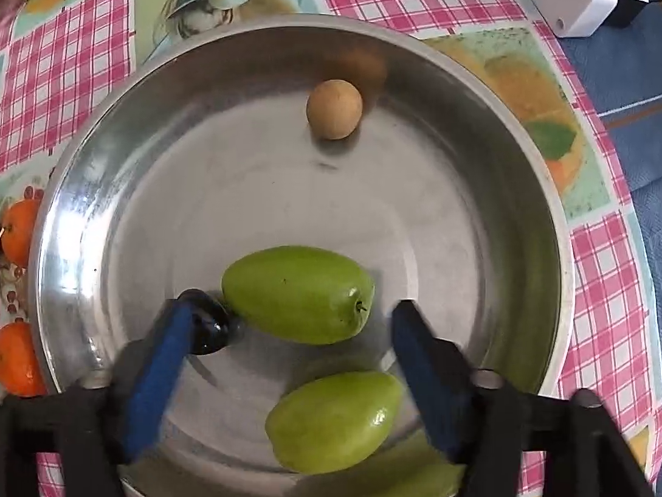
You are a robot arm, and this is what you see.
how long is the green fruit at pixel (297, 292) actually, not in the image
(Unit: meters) Roughly 0.056m
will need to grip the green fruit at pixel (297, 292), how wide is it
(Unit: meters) Roughly 0.035m
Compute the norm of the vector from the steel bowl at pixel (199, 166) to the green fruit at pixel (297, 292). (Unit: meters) Roughly 0.084m
